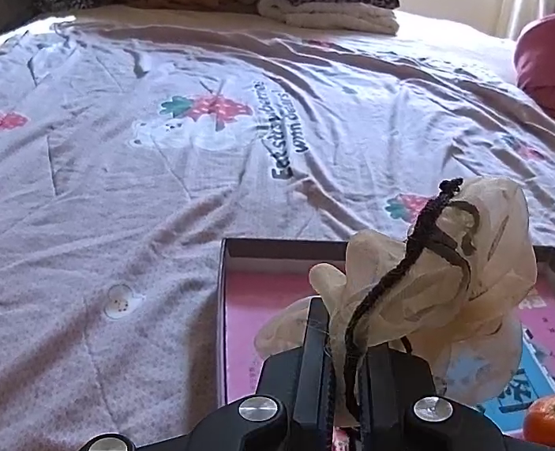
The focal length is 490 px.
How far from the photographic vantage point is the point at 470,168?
58.4cm

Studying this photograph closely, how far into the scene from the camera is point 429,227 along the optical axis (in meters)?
0.115

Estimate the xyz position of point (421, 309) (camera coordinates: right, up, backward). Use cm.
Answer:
(3.4, -2.0, -11.0)

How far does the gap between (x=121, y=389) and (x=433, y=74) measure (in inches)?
32.24

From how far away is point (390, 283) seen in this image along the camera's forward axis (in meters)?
0.112

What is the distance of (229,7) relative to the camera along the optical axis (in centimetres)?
118.5

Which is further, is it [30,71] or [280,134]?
[30,71]

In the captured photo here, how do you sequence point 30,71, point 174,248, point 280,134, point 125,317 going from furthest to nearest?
1. point 30,71
2. point 280,134
3. point 174,248
4. point 125,317

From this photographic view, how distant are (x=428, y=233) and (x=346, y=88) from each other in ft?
2.213

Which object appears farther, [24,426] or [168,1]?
[168,1]

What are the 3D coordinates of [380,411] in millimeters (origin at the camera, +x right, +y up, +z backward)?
(18, -34, -82)

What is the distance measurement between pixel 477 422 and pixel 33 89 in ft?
2.221

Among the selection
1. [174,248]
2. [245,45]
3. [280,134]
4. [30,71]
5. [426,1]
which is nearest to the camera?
[174,248]

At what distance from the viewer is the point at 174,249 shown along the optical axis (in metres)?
0.390

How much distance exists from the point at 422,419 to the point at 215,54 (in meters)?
0.800

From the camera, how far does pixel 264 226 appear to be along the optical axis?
44.2 cm

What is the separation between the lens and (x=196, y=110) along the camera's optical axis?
1.982 ft

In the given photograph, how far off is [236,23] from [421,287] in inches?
43.50

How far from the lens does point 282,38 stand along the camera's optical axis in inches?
36.93

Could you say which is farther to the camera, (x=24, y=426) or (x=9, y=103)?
(x=9, y=103)

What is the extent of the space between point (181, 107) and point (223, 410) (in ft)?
1.850

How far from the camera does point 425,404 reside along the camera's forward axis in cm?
8.1

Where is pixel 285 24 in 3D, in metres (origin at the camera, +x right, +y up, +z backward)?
(0.010, 0.503, -1.159)
